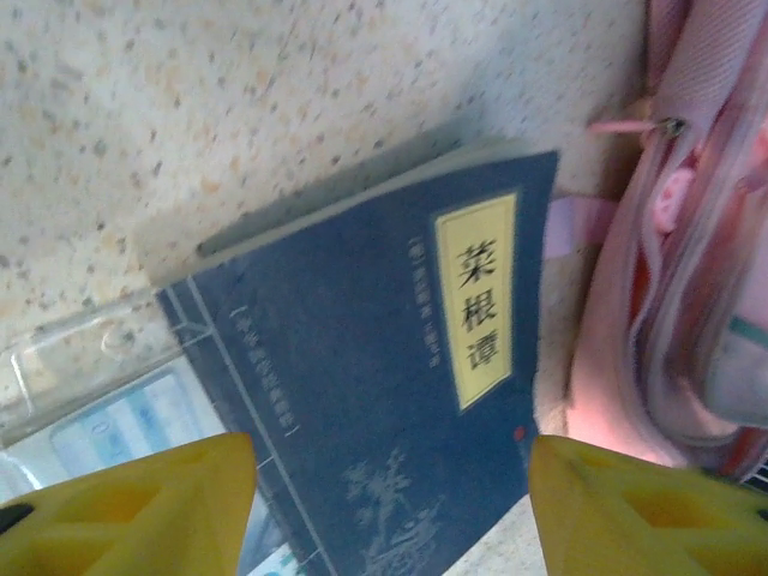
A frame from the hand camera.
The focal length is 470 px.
<question>If this photo were printed as a transparency, would the pink backpack at [670, 372] appear on the left or right when viewed face-up?</question>
<answer>right</answer>
<question>If you stood beside the camera facing the same way as the lens, which side is the pink backpack at [670, 372] on, left or right?</question>
<answer>right</answer>
